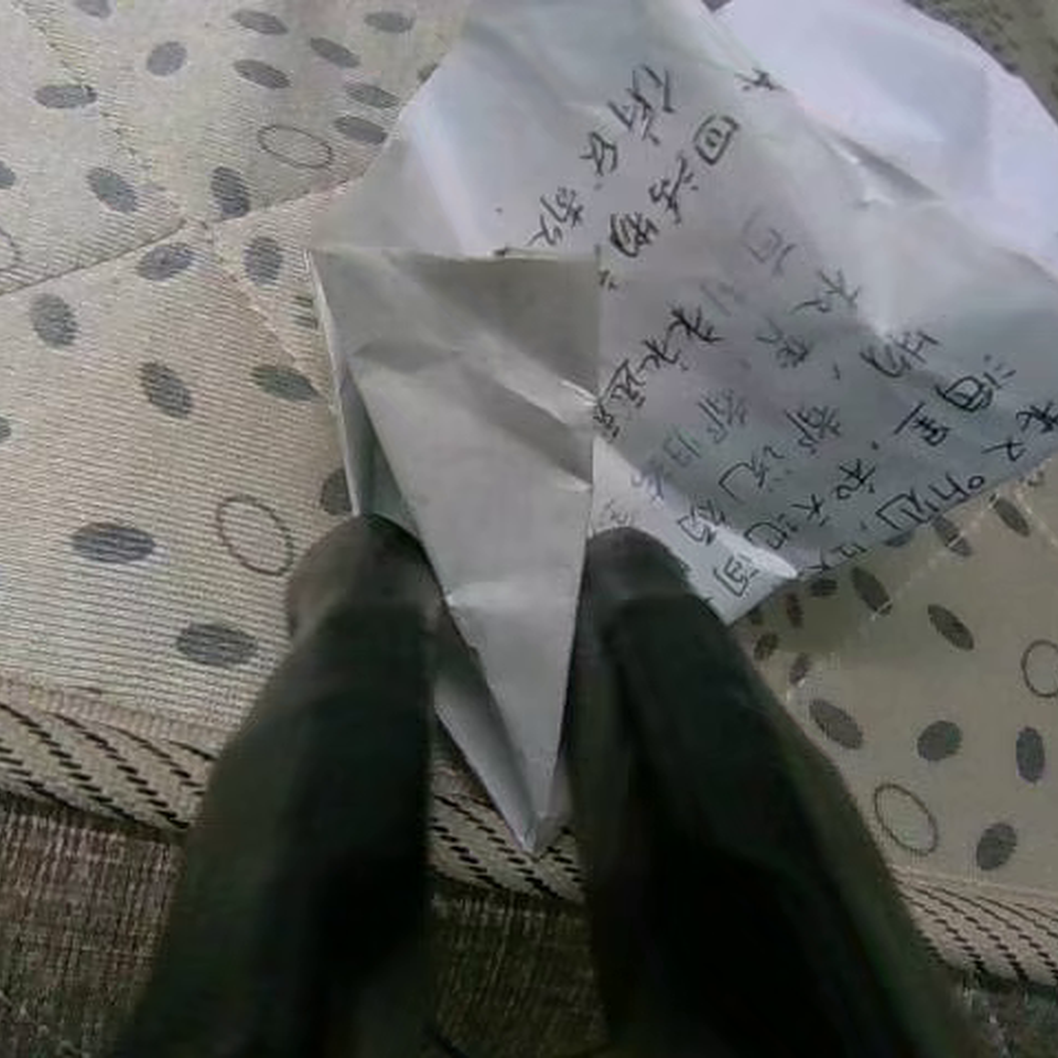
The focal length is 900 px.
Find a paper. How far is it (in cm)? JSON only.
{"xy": [860, 307], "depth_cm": 8.6}
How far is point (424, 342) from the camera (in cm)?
9.6
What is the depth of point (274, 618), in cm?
9.5
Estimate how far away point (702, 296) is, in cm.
9.4
